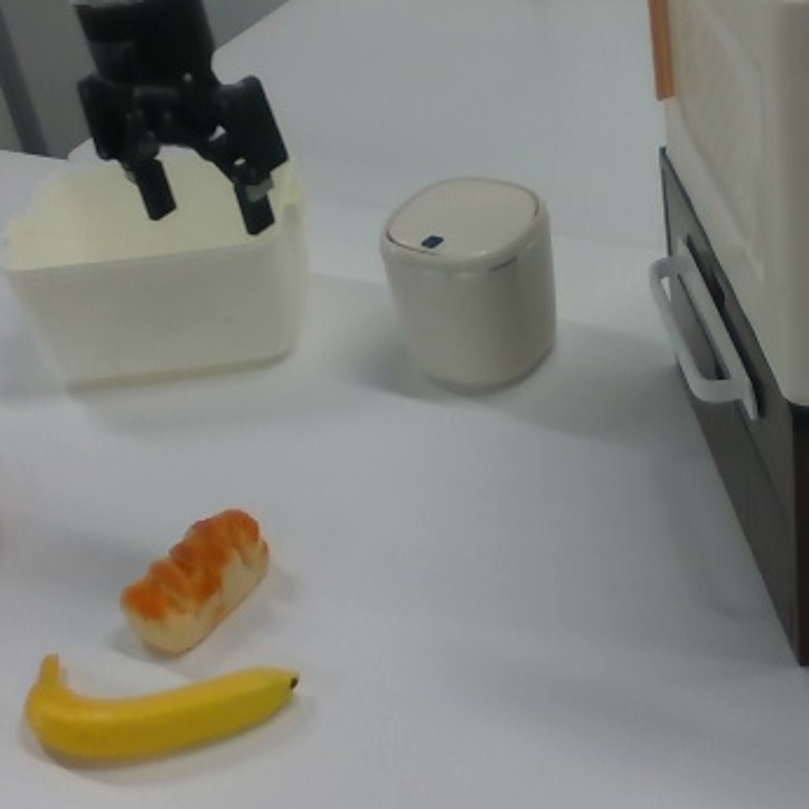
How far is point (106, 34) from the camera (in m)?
0.859
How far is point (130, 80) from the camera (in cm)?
87.1
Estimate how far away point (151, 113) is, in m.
0.915
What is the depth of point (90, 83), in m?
0.935
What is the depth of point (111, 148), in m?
0.960
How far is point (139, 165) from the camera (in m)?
0.960
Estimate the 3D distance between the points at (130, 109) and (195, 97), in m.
0.054
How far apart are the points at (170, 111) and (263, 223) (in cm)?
9.3
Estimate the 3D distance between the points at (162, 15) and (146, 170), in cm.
14.1
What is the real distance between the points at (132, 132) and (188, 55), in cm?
8.2
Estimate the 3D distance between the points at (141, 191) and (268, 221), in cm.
10.2
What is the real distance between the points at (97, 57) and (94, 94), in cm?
6.5
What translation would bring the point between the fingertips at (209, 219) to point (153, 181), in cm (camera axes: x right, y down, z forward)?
-4.1, -2.6, 1.1
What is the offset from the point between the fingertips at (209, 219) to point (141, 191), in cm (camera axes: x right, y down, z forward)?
-4.7, -1.9, 0.5
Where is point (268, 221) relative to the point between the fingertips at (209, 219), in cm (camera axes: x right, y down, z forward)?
4.5, 0.3, -3.2
